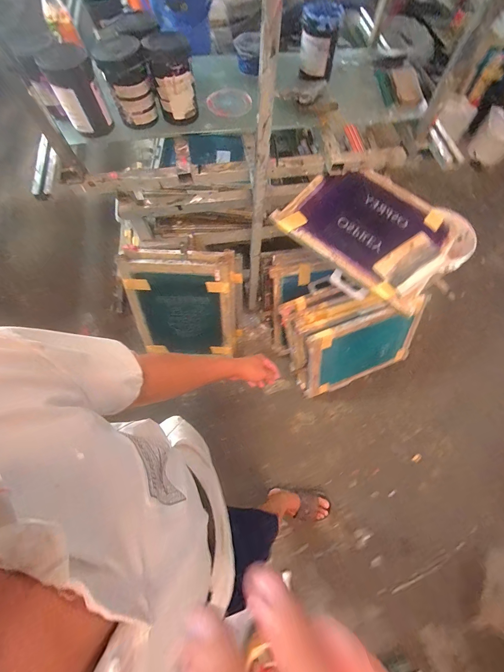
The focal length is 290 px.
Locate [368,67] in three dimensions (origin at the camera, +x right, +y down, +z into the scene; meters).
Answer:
(0.405, -0.934, 0.938)

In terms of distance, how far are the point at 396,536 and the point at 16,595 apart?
4.827 feet

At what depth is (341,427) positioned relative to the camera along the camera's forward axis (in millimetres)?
1374

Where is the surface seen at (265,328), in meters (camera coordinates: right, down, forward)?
(0.080, -0.050, 1.560)

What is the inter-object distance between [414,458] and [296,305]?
2.931ft

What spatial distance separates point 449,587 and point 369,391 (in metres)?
0.800

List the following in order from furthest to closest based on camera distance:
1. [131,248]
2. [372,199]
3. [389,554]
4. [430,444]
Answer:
[430,444], [389,554], [131,248], [372,199]

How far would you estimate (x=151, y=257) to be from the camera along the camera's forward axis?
1.075 m

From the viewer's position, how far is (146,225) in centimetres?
129.7

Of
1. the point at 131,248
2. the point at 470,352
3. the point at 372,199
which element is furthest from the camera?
the point at 470,352

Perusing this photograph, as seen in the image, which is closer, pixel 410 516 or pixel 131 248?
pixel 131 248

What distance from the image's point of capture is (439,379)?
144.0cm

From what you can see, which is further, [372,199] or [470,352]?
[470,352]

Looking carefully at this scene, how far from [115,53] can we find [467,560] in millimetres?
2077

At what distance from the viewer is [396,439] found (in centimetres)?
135.1

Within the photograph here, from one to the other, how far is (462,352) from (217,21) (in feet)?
6.102

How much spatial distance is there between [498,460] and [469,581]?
0.511 m

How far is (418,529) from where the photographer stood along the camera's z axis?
125.1 centimetres

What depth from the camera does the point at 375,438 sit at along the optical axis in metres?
1.357

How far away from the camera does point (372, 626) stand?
112.0 centimetres

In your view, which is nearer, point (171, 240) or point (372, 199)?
point (372, 199)

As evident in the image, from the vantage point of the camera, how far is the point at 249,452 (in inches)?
54.60

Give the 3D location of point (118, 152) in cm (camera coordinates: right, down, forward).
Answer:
(-55.3, -77.3, 120.7)
